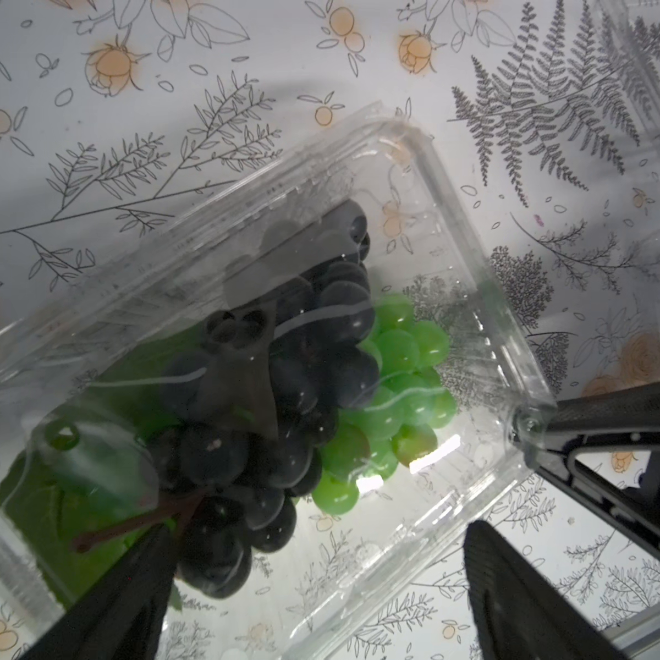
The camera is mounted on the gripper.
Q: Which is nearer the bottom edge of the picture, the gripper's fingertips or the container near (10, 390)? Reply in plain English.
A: The gripper's fingertips are nearer the bottom of the picture than the container near (10, 390).
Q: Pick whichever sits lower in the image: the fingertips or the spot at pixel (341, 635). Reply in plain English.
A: In the image, the spot at pixel (341, 635) appears lower than the fingertips.
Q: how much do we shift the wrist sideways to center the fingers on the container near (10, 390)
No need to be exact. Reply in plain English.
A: It's 123 millimeters left.
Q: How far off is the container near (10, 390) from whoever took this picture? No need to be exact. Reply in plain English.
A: Maybe 150 millimeters.
